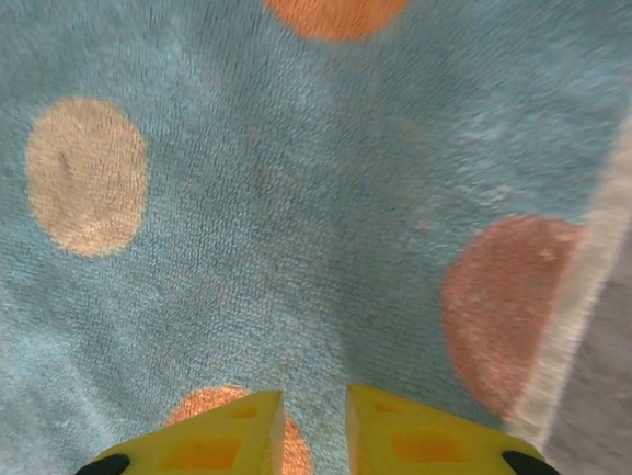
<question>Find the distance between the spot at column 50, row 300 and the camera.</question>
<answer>Looks like 14.1 cm.</answer>
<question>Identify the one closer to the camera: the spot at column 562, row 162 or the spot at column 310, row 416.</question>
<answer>The spot at column 562, row 162, it seems.</answer>
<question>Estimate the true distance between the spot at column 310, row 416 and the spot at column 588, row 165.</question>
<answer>I get 9.0 cm.</answer>
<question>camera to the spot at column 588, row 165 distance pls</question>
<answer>The camera is 8.9 cm from the spot at column 588, row 165.</answer>
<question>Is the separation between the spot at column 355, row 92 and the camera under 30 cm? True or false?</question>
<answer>true</answer>
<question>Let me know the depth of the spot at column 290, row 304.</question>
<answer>It's about 11.3 cm away.</answer>
